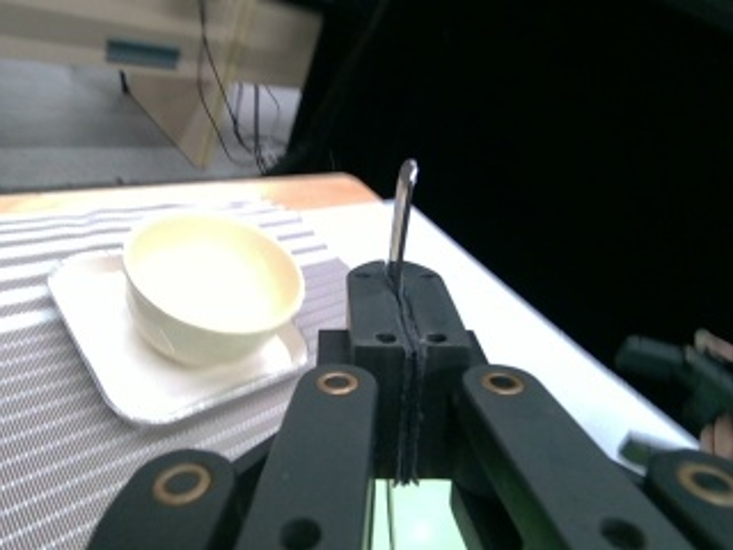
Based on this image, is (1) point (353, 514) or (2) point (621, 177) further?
(2) point (621, 177)

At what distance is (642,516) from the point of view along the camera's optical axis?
0.164 ft

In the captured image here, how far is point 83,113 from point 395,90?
109.6 centimetres

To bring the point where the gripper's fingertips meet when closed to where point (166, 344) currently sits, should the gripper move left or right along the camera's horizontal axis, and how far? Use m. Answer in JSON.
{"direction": "left", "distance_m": 0.131}

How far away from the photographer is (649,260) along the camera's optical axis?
1.176 meters

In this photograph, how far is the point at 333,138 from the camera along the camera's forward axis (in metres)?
1.543

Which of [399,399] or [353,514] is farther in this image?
[399,399]

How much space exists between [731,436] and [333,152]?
53.82 inches

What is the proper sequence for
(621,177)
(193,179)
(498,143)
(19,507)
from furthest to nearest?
(193,179)
(498,143)
(621,177)
(19,507)

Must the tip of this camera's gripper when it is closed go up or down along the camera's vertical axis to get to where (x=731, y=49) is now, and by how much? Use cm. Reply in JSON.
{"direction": "up", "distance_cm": 45.3}

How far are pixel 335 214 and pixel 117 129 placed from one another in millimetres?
1456

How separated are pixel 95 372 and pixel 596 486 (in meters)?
0.304

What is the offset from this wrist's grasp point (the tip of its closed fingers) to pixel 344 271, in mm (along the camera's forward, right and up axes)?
(395, -27, 11)

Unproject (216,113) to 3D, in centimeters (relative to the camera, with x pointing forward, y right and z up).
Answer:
(163.9, -50.6, 54.3)

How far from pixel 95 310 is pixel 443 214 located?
130.2 cm

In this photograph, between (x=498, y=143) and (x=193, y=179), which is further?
(x=193, y=179)

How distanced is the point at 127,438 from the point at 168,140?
1.718 metres

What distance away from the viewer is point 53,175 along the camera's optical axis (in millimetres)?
1374

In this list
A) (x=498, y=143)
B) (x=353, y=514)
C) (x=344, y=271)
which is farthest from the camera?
(x=498, y=143)

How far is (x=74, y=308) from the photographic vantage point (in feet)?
1.096

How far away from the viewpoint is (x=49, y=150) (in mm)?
1454

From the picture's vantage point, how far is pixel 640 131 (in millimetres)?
1147

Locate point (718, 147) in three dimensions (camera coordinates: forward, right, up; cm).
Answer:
(105.3, 72.1, 26.2)

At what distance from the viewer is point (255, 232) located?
1.236 ft

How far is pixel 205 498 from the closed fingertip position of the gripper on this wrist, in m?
0.067

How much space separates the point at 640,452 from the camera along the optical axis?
1.077 feet

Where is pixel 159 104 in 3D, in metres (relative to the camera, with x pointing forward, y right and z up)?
(1.808, -0.776, 0.638)
